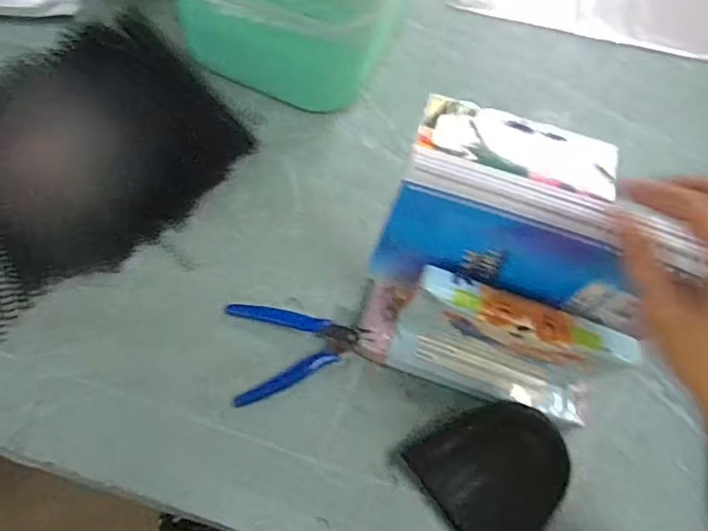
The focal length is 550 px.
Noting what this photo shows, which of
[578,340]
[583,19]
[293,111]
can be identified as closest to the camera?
[578,340]

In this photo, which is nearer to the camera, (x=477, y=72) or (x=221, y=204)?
(x=221, y=204)

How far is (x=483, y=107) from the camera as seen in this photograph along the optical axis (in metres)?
0.624

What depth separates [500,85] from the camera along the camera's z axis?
2.101 ft

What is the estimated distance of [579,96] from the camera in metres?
0.646

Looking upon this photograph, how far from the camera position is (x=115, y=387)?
0.442 metres

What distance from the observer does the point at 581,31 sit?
73.5 centimetres

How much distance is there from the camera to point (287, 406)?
0.460 meters

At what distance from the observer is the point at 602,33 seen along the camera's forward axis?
0.727 meters

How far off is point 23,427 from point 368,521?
28.2 centimetres

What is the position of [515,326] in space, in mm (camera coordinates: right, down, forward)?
(107, 40, 399)

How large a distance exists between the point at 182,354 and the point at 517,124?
42.3 cm

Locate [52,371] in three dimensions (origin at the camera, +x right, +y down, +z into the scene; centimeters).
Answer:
(-25.4, 8.9, 43.9)

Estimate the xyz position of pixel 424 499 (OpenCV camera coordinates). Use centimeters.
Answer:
(5.0, 17.9, 45.1)

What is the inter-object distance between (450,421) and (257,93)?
37.8 centimetres

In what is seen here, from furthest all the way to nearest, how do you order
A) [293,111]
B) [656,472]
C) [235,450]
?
[293,111]
[656,472]
[235,450]

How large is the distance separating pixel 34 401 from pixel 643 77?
0.707 metres

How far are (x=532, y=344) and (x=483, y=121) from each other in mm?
296

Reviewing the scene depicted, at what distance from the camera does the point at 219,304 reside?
48.4 cm

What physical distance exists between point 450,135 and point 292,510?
39.0 cm

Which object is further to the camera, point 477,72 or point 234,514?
point 477,72

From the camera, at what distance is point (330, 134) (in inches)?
22.93
